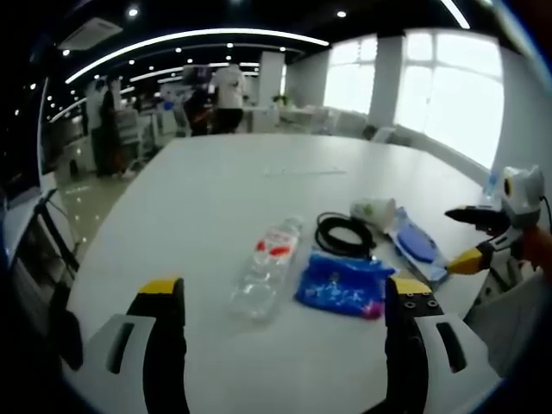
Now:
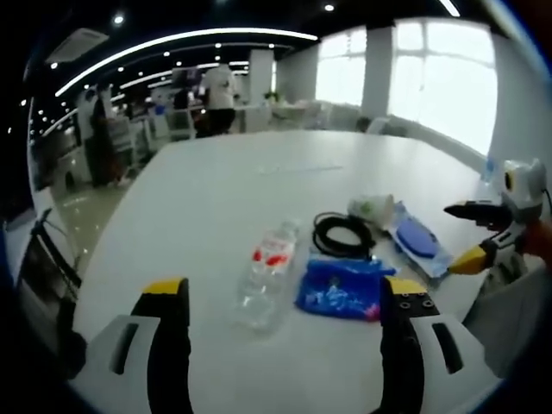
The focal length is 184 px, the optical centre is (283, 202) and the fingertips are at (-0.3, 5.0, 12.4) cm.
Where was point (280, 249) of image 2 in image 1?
[284, 241]
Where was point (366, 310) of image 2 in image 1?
[364, 307]
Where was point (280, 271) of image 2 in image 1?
[283, 262]
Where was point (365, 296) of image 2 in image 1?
[364, 293]
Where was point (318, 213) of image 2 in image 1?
[321, 212]
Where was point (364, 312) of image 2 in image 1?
[362, 309]
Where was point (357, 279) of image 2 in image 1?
[357, 276]
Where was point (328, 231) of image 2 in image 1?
[330, 230]
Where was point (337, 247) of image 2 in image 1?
[338, 246]
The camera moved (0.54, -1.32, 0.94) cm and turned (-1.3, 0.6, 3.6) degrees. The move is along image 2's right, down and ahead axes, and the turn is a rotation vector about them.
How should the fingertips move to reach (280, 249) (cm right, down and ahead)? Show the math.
Same point in image 1: (284, 241)
Lens distortion: too large to triangulate
Estimated depth ~ 22.2 cm
Right of the camera = (x - centre x) * depth / focal length = (280 - 283) * 22.2 / 184 = -0.4 cm
Down from the camera = (y - centre y) * depth / focal length = (249 - 202) * 22.2 / 184 = 5.7 cm
From the fingertips = (right, down, depth) - fingertips = (-0.4, 5.7, 22.2) - (-0.3, 5.0, 12.4) = (-0.1, 0.7, 9.8) cm
Would the fingertips close on that exact spot? no
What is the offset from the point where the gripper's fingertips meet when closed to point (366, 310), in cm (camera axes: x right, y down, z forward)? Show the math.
Same point in image 1: (364, 307)
Lens distortion: too large to triangulate
Estimated depth ~ 18.7 cm
Right of the camera ~ 10.6 cm
Down from the camera ~ 13.7 cm
From the fingertips = (right, down, depth) - fingertips = (10.6, 13.7, 18.7) - (-0.3, 5.0, 12.4) = (10.9, 8.7, 6.3) cm
Would the fingertips close on that exact spot? no
